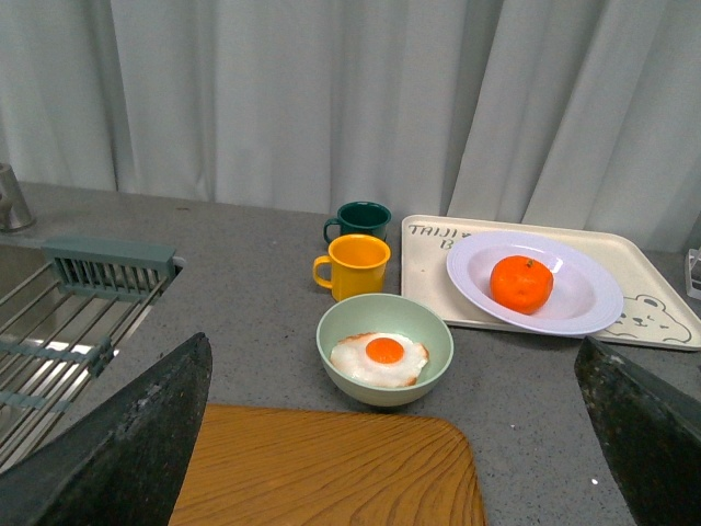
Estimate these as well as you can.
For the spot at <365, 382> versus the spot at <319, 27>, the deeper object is the spot at <319, 27>.
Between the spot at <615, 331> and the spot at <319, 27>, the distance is 55.5 centimetres.
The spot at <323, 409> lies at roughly 41.9 centimetres from the camera.
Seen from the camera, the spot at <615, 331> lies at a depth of 53.7 centimetres.
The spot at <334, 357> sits 44.0 centimetres from the camera.
